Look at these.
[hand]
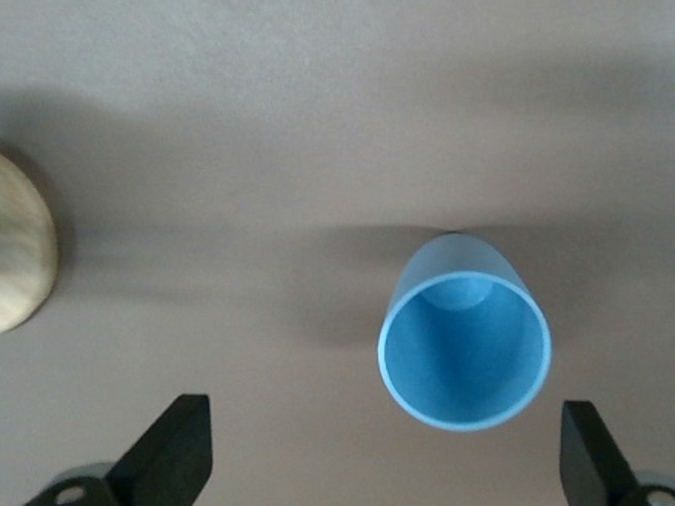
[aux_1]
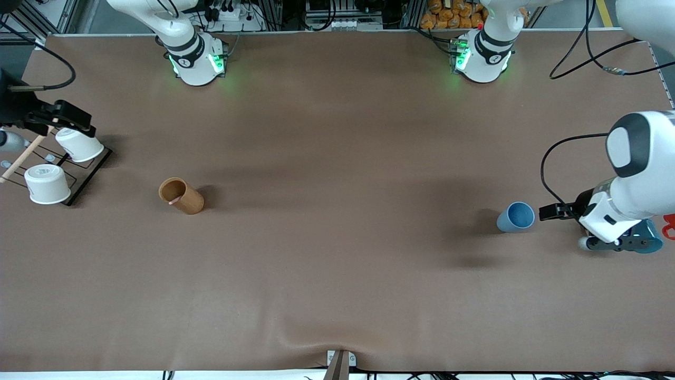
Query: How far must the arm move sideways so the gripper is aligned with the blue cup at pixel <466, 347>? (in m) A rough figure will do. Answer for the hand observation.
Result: right by 0.03 meters
